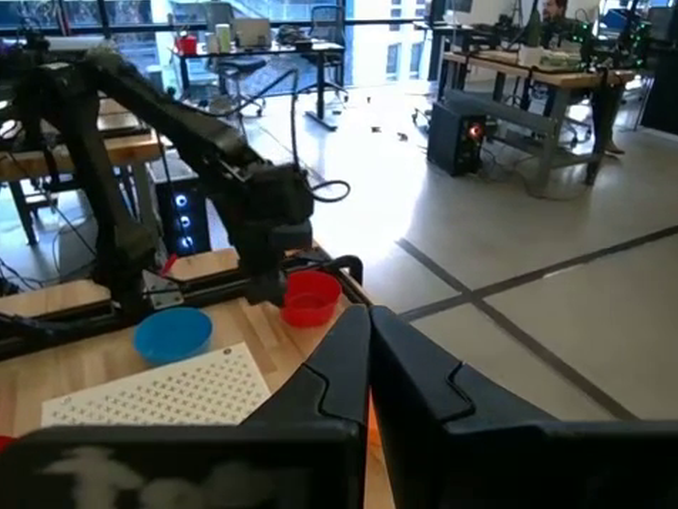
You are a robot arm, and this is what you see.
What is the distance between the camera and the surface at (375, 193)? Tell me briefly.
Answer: 3.45 meters.
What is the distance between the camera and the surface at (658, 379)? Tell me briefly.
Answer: 1.86 meters.
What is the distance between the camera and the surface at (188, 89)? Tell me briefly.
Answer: 4.44 meters.
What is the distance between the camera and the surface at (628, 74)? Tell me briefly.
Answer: 3.01 meters.
